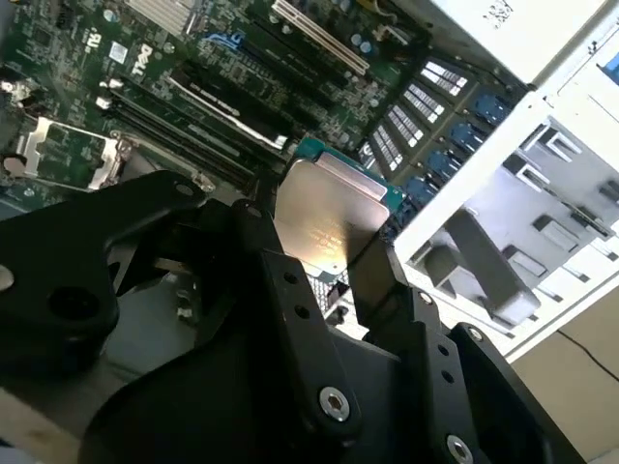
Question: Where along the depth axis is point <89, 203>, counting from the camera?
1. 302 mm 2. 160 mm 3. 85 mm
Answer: 3.

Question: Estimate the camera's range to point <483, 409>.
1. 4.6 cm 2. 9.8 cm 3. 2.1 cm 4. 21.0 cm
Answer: 2.

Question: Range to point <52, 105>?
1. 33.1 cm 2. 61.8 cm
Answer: 1.

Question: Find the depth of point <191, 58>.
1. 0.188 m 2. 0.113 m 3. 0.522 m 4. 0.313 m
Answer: 4.

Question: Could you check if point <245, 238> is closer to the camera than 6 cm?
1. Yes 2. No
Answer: 2.

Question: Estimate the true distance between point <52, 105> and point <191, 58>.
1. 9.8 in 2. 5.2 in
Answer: 2.

